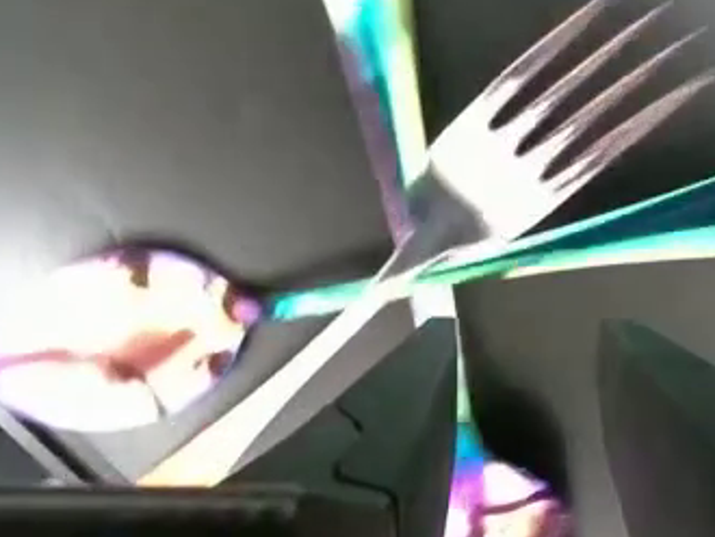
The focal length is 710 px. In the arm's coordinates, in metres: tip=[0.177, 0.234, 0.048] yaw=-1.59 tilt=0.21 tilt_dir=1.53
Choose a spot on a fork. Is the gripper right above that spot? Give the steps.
Fork: at (495, 182)
Spot straight below the gripper: (556, 231)
Gap right in the image: about -0.014 m
Gap up in the image: about 0.010 m
Image right, in the arm's axes = (cos(yaw), sin(yaw)) = (cos(-1.59), sin(-1.59)) = (-0.019, -1.000)
Image up, in the arm's axes = (-sin(yaw), cos(yaw)) = (1.000, -0.019)
Move = gap right * image right + gap up * image up = -0.014 * (-0.019, -1.000) + 0.010 * (1.000, -0.019) = (0.010, 0.014) m
New position = tip + move = (0.177, 0.234) + (0.010, 0.014) = (0.187, 0.248) m
Length of the move = sqrt(0.010^2 + 0.014^2) = 0.017 m
Lined up (within 0.02 m)? 0.017 < 0.02, so yes
